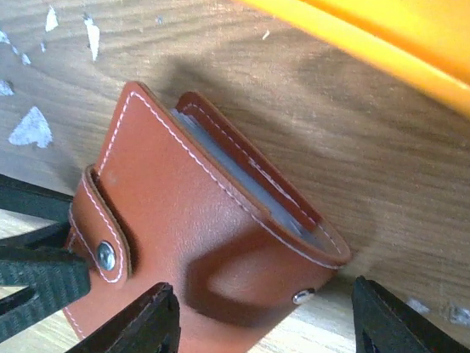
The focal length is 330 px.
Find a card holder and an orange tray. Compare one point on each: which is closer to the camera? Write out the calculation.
Card holder: at (164, 210), depth ≈ 9.7 cm
Orange tray: at (456, 39), depth ≈ 7.3 cm
Depths: 7.3 < 9.7
Answer: orange tray
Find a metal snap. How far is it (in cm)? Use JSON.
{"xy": [105, 252], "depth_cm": 10.8}
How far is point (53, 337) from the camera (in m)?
0.183
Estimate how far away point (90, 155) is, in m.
0.136
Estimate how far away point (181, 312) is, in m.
0.103
